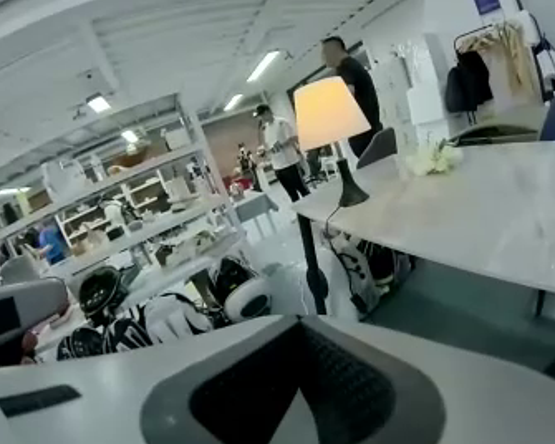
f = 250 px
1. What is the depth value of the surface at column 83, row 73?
The surface at column 83, row 73 sits about 2.294 meters away.
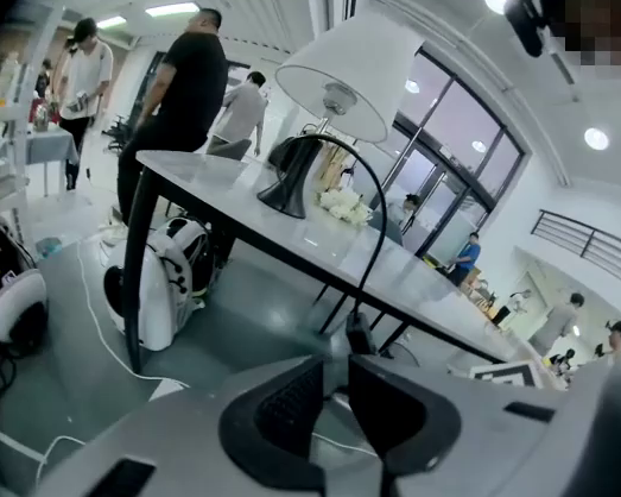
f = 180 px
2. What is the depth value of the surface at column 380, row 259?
The surface at column 380, row 259 sits about 0.355 meters away.
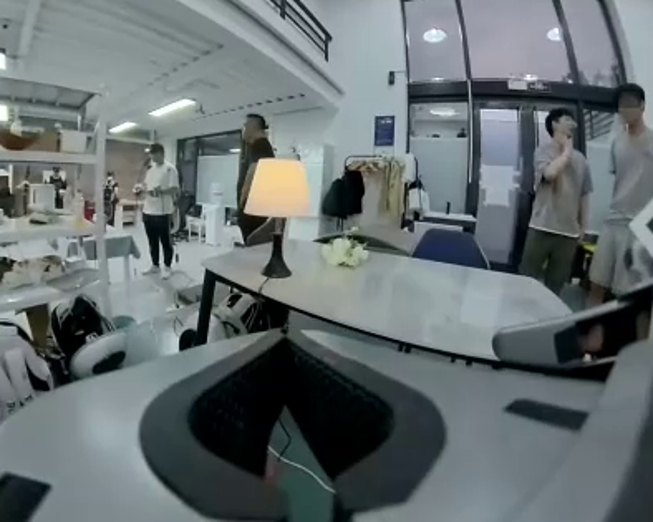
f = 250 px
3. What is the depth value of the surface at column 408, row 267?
The surface at column 408, row 267 sits about 1.001 meters away.
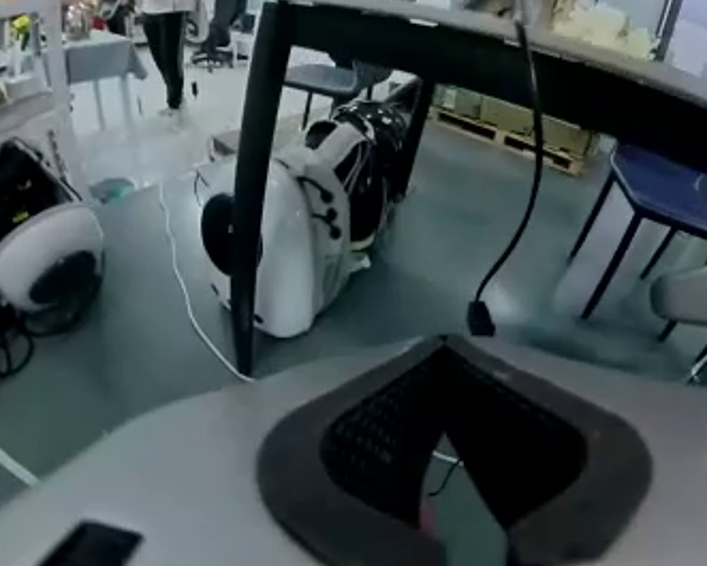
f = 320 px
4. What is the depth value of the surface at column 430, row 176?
The surface at column 430, row 176 sits about 1.472 meters away.
